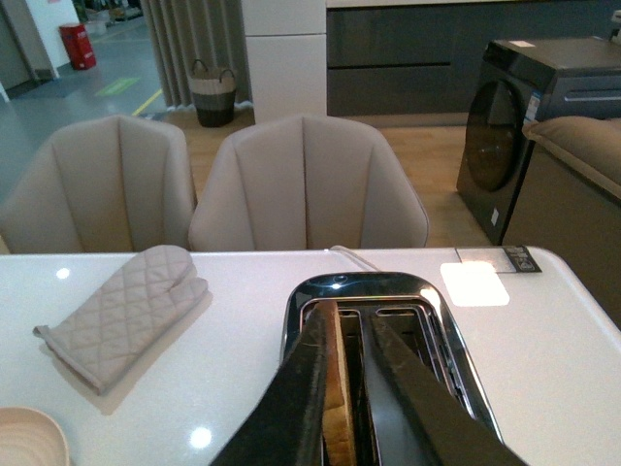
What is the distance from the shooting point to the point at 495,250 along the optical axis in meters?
0.717

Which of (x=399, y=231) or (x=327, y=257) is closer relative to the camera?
(x=327, y=257)

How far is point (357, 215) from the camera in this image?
877 mm

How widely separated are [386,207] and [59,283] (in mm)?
639

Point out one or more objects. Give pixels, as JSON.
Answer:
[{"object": "bread", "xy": [337, 409]}]

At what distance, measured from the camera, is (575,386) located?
1.628ft

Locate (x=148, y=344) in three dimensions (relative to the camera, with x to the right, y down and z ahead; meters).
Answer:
(-0.226, 0.150, 0.539)

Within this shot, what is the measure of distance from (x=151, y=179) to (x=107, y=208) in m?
0.156

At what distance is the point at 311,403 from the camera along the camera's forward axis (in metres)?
0.068

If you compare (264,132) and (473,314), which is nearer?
(473,314)

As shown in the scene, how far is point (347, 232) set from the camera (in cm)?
89.1

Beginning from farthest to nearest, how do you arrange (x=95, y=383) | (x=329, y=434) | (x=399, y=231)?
(x=399, y=231)
(x=95, y=383)
(x=329, y=434)

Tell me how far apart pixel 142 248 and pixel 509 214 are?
1538 mm

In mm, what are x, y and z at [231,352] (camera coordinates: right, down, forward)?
(-112, 164, 548)

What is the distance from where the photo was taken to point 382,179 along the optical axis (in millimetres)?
828

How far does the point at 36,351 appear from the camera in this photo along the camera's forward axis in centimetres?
55.2

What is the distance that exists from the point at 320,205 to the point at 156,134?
15.71 inches

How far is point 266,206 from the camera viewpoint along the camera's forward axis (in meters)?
0.858
